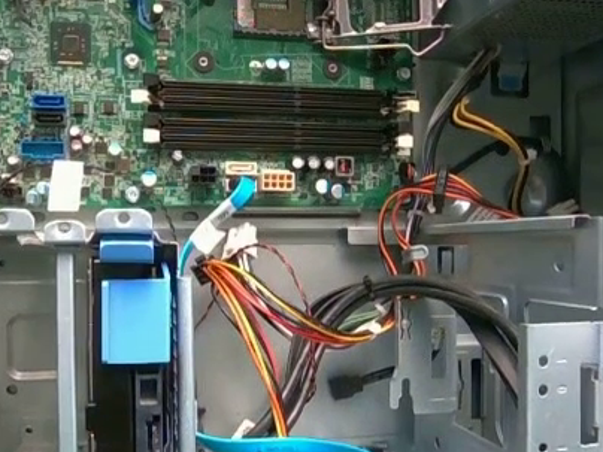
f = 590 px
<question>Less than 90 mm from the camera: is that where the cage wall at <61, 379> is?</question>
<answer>No.</answer>
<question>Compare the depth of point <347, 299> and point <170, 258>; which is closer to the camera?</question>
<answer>Point <170, 258>.</answer>
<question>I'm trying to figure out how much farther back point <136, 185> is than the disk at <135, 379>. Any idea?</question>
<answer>Approx. 131 mm.</answer>
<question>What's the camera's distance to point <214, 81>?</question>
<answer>Approx. 323 mm.</answer>
